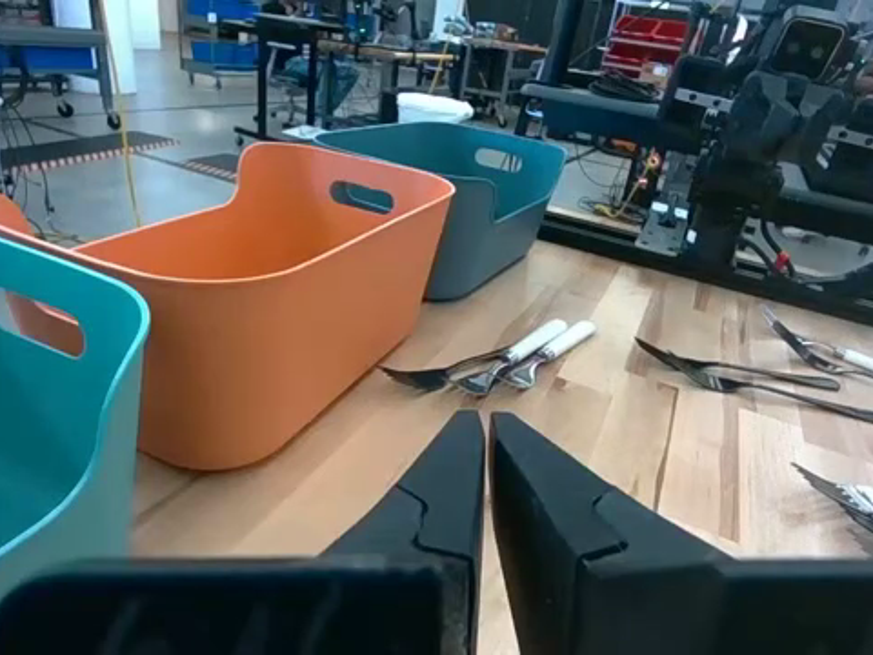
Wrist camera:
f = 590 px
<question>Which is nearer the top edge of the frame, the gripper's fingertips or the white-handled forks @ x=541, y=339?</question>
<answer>The white-handled forks @ x=541, y=339 is nearer the top of the frame than the gripper's fingertips.</answer>
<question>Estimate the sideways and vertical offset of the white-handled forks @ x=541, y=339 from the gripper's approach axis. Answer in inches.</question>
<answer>Go 3.0 inches to the right and 4.5 inches down.</answer>
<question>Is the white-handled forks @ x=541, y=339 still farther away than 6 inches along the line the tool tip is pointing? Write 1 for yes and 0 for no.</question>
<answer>1</answer>
